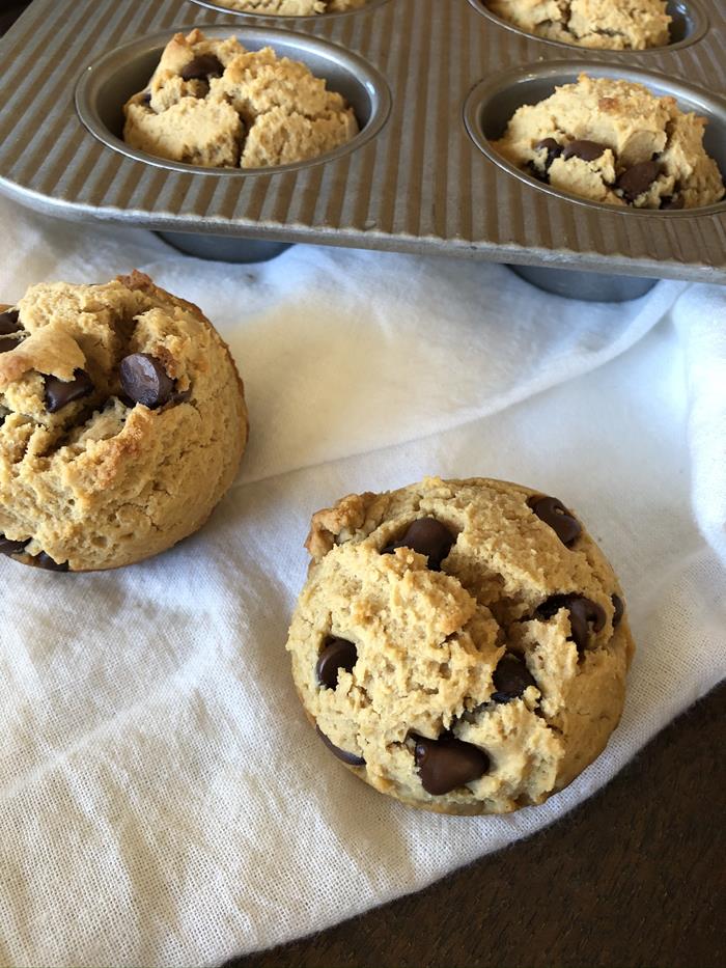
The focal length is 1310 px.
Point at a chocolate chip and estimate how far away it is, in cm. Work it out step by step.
Position in the image: (425, 541)
Opposite edges: (387, 545), (453, 542)
Span in pixels = √((453 − 387)² + (545 − 542)²) = 66 px
True span ≈ 1.2 cm
Distance = focal length × true span ÷ span in pixels = 1310 × 1.2 ÷ 66 = 23.8 cm
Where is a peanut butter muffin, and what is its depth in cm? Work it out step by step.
Position in the image: (458, 642)
Opposite edges: (315, 515), (592, 757)
Span in pixels = √((592 − 315)² + (757 − 515)²) = 368 px
True span ≈ 6.6 cm
Distance = focal length × true span ÷ span in pixels = 1310 × 6.6 ÷ 368 = 23.5 cm
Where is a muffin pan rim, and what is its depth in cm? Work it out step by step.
Position in the image: (242, 33)
Opposite edges: (74, 95), (388, 95)
Span in pixels = 388 − 74 = 314 px
True span ≈ 7.7 cm
Distance = focal length × true span ÷ span in pixels = 1310 × 7.7 ÷ 314 = 32.1 cm
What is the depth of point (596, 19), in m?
0.336
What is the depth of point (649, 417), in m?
0.299
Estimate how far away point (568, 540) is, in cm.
24.9
